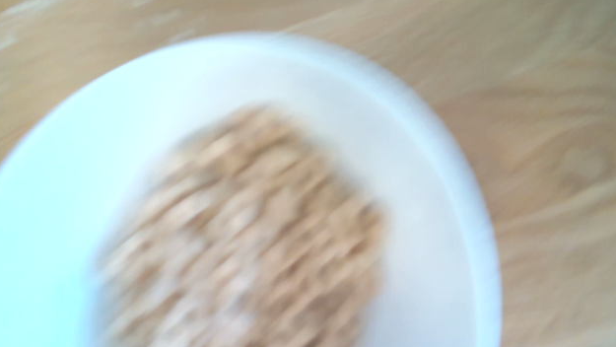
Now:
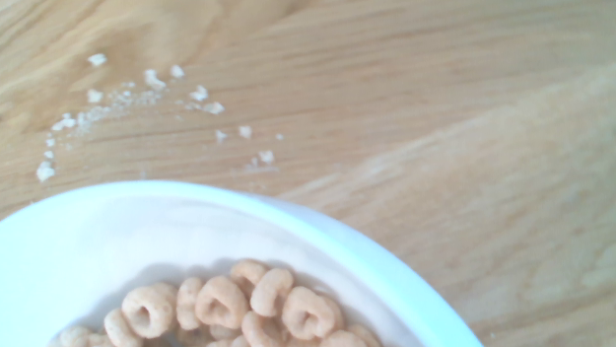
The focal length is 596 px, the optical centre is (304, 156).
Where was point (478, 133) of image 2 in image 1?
[302, 33]
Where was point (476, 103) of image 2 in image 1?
[301, 13]
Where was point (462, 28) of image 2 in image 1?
out of view
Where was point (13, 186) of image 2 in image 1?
out of view
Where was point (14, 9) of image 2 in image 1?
out of view
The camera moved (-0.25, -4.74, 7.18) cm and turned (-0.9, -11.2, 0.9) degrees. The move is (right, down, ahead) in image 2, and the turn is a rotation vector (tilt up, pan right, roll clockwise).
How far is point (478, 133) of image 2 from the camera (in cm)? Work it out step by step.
In image 1: (302, 33)
Lens distortion: small
Corrected for the turn = (302, 33) rotated by (0.9, 11.2, -0.9) degrees = (418, 20)
Disparity in y = 20 - 133 = -113 px
Pixels from centre = 20 - 156 = -136 px
Depth = (focal length * move down - pixels from centre * move ahead) / disparity = (596 * (-4.74) - (-136) * 7.18) / (-113) = (-2825.04 - (-976.48)) / (-113) = -1848.56 / (-113) = 16.4 cm
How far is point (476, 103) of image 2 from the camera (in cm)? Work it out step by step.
In image 1: (301, 13)
Lens distortion: small
Corrected for the turn = (301, 13) rotated by (0.9, 11.2, -0.9) degrees = (417, -1)
Disparity in y = -1 - 103 = -104 px
Pixels from centre = -1 - 156 = -157 px
Depth = (focal length * move down - pixels from centre * move ahead) / disparity = (596 * (-4.74) - (-157) * 7.18) / (-104) = (-2825.04 - (-1127.26)) / (-104) = -1697.78 / (-104) = 16.3 cm
